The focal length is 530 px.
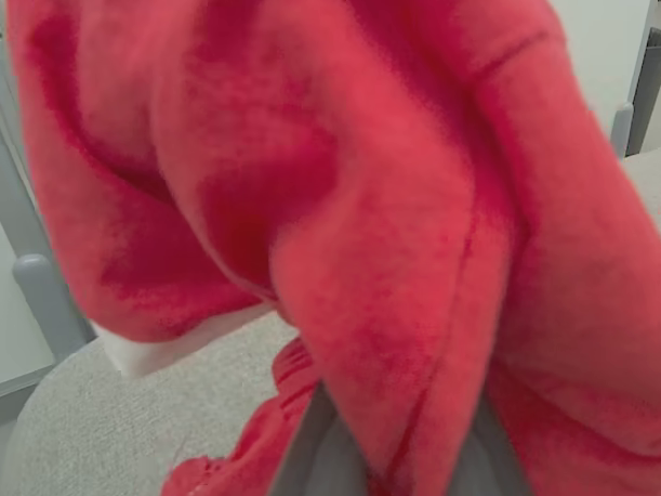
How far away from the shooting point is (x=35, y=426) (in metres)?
0.312

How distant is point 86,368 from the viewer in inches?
13.01

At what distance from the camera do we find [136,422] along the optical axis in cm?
27.8

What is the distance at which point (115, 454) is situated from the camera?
266 millimetres

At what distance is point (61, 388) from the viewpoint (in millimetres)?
327

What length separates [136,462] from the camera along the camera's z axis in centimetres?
25.7

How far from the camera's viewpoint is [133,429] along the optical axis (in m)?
0.275
